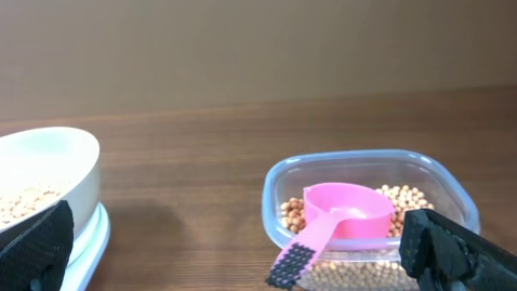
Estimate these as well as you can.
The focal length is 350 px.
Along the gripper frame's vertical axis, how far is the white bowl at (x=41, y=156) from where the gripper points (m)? Move the gripper 0.149 m down.
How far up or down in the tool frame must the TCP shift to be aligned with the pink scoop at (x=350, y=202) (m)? Shift 0.155 m down.
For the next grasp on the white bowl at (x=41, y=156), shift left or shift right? Easy: left.
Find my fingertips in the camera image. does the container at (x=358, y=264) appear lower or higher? In the camera image, the container at (x=358, y=264) appears lower than the fingertips.
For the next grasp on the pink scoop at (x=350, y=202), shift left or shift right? Easy: right.
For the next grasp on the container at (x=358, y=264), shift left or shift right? Easy: right.
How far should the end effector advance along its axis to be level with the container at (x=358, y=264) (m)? Roughly 0.111 m ahead of the tips.
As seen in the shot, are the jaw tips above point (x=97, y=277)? Yes.
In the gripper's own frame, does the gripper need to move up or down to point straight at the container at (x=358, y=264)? It's down.
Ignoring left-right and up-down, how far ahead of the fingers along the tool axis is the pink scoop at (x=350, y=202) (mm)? 184 mm along the approach axis.
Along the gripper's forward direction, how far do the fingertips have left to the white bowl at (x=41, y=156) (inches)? Around 9.8 in forward.
